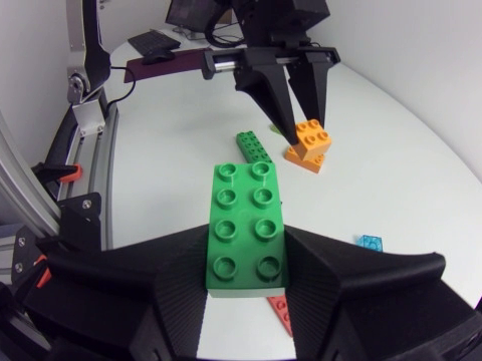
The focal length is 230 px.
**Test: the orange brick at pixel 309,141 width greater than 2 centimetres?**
Yep.

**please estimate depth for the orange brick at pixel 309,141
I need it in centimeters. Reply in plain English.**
The orange brick at pixel 309,141 has a depth from the camera of 20.3 centimetres.

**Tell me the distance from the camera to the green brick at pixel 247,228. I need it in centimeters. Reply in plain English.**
The camera's distance to the green brick at pixel 247,228 comes out to 9.8 centimetres.

